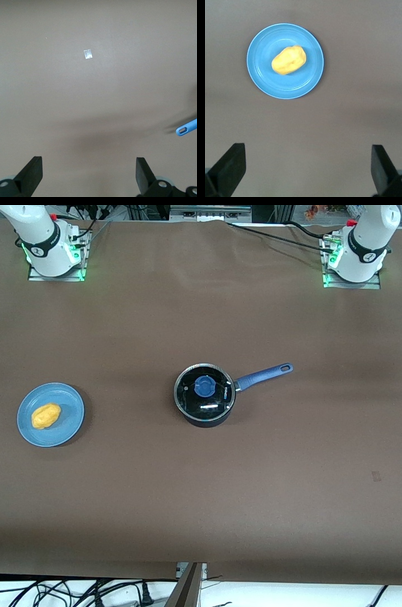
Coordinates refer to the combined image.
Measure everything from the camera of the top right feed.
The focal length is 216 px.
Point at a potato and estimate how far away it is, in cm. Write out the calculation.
Position in the image: (289, 60)
Opposite edges: (276, 72), (302, 49)
Apparent size = sqrt((302 - 276)**2 + (72 - 49)**2) = 35 px
Real size ~ 8.6 cm
Distance = focal length * real size / apparent size = 216 * 8.6 / 35 = 53.1 cm
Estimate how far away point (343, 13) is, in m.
0.561
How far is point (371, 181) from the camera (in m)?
0.655
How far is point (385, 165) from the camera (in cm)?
11.9
